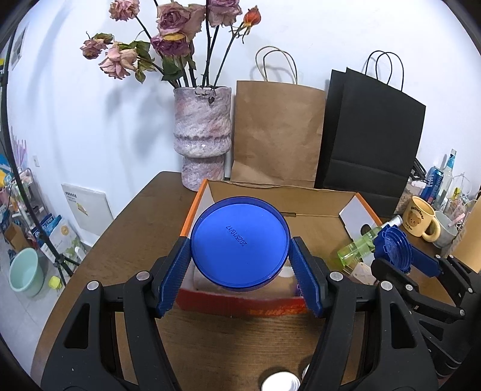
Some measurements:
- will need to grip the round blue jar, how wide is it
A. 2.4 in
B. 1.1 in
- A. 2.4 in
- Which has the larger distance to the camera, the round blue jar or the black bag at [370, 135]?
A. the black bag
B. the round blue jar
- A. the black bag
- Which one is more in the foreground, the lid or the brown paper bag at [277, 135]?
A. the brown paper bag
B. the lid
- B. the lid
